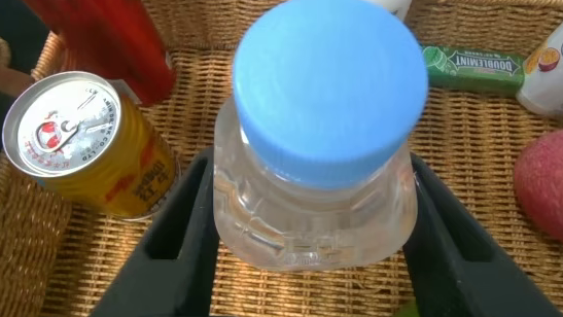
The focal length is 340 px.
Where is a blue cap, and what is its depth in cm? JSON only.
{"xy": [330, 76], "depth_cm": 7.0}
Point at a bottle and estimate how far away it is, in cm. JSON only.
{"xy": [362, 90], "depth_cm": 6.9}
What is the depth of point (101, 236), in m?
0.241
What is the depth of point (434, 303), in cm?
9.3
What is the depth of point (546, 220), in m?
0.204
